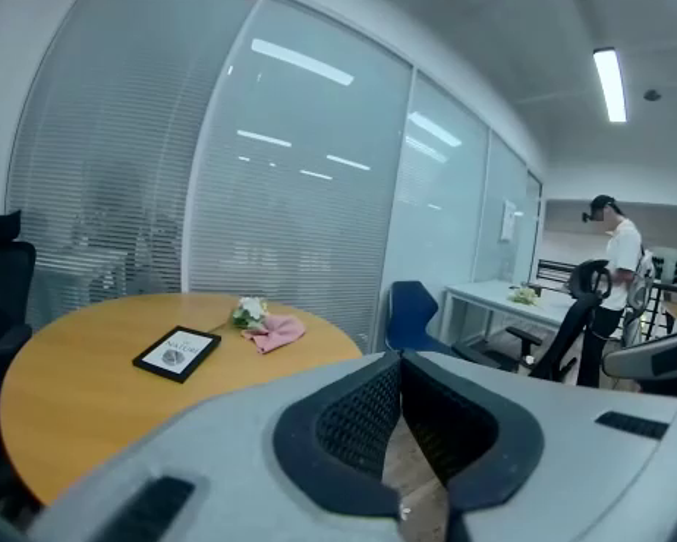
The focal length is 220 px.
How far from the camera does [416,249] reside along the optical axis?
148.3cm

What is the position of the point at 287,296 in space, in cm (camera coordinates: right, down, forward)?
(-26.8, 13.7, 120.0)

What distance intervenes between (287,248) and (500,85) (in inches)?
111.25

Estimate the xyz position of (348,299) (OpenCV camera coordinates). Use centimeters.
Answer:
(5.5, 17.4, 135.5)

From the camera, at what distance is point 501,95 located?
156.3 cm

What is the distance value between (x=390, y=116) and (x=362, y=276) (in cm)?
104.1

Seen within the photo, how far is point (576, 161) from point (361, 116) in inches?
144.96

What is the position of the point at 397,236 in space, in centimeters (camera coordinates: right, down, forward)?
(38.4, -22.3, 139.2)

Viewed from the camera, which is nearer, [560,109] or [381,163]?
[381,163]

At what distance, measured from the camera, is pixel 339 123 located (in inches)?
42.15

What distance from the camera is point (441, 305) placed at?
67.96 inches

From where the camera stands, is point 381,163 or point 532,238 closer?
point 381,163

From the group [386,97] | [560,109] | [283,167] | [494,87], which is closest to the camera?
[283,167]

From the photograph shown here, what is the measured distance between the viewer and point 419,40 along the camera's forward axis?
1078mm

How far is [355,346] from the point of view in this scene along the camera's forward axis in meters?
0.731

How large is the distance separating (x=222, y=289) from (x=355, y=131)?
1.091m

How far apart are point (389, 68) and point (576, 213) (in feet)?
12.740

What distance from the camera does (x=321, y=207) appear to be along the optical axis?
115.7 centimetres

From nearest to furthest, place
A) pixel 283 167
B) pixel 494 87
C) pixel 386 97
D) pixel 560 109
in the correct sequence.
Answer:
1. pixel 283 167
2. pixel 386 97
3. pixel 494 87
4. pixel 560 109

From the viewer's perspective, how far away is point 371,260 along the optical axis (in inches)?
53.47

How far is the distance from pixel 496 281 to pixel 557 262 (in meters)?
1.970

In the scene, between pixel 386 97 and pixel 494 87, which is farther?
pixel 494 87

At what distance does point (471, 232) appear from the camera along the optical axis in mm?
1716
